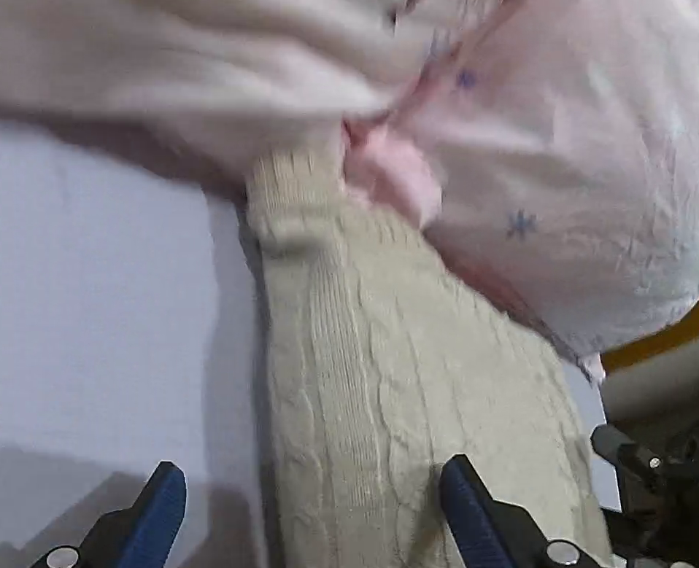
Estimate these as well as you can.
Of the spot at pixel 570,98 and the spot at pixel 427,47, nearest the camera position is the spot at pixel 427,47.
The camera is separated from the spot at pixel 677,252 by 11.1 inches.
The spot at pixel 632,364 sits 54.5 inches from the camera.
The distance between the lens and the spot at pixel 628,121 is 8.5 inches.
